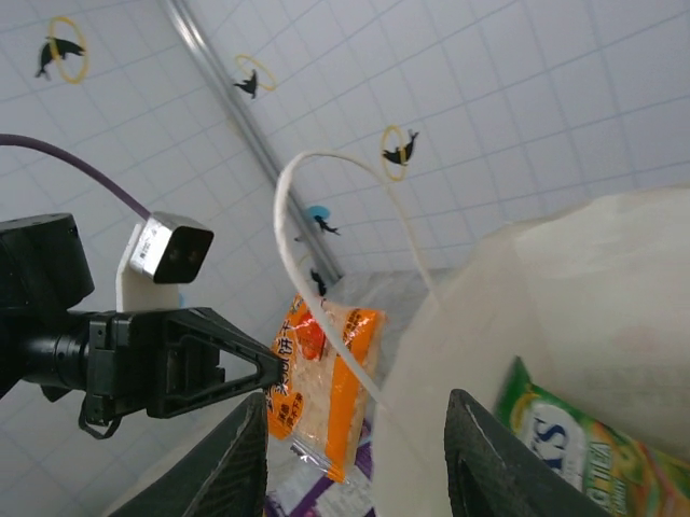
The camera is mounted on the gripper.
The spot at (518, 43) has a depth from the camera of 53.7 centimeters.
The estimated depth of the spot at (478, 185) from the camera is 69.5 centimeters.
The camera's distance to the spot at (414, 340) comes out to 21.0 centimeters.
The range from the camera to the spot at (565, 67) is 51.9 centimeters.
